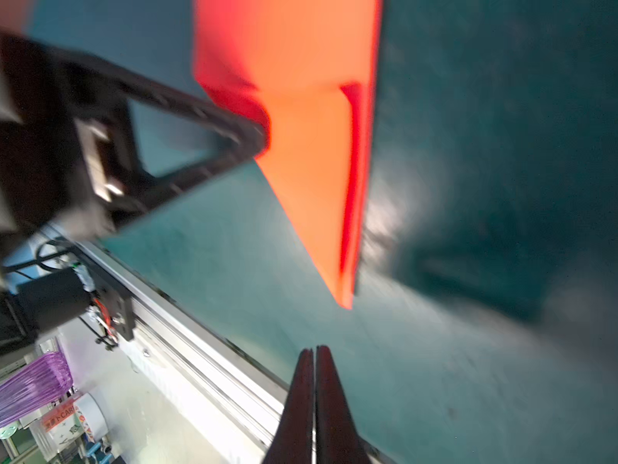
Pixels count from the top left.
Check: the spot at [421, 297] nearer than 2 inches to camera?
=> no
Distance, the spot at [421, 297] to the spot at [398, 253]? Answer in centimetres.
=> 2.1 centimetres
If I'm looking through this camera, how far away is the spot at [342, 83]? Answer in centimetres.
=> 10.5 centimetres
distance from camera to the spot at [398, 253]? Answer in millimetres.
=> 118 millimetres
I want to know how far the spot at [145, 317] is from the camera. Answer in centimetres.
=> 30.7 centimetres
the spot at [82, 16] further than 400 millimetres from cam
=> no
